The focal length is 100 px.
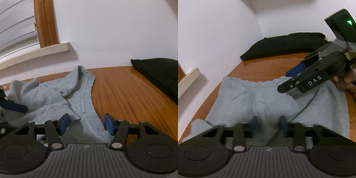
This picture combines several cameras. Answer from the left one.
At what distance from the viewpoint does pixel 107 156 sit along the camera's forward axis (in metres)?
0.050

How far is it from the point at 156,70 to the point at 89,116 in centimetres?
27.1

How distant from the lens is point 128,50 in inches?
14.26

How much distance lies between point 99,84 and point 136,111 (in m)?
0.136

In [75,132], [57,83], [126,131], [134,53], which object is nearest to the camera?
[126,131]

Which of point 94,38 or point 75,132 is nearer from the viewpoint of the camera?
point 75,132

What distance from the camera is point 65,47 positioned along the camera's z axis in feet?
1.060

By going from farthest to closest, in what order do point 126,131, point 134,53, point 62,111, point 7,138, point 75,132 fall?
point 134,53 > point 62,111 > point 75,132 > point 126,131 > point 7,138

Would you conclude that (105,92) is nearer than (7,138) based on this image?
No

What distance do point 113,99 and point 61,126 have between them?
14.9 cm

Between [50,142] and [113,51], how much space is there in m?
0.376

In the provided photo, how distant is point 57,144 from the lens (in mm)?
60

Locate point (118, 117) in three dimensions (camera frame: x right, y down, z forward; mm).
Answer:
(53, 51, 175)

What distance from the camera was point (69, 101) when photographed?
9.03 inches

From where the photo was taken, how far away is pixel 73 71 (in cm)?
30.6

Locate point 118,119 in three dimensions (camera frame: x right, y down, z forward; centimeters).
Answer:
(5.3, 5.3, 17.1)

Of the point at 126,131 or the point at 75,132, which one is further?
the point at 75,132

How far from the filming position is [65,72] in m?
0.399

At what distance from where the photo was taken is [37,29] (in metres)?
0.296

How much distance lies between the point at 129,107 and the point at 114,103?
3.3 centimetres

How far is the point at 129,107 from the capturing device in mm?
191

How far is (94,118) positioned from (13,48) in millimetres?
546

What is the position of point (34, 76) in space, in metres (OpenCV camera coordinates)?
(-0.238, -0.055, 0.405)
